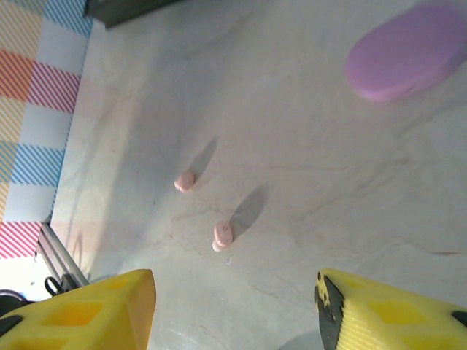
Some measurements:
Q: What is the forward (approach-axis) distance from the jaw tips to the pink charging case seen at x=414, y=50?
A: 9.7 cm
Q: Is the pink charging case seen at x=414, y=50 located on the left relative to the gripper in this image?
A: Nope
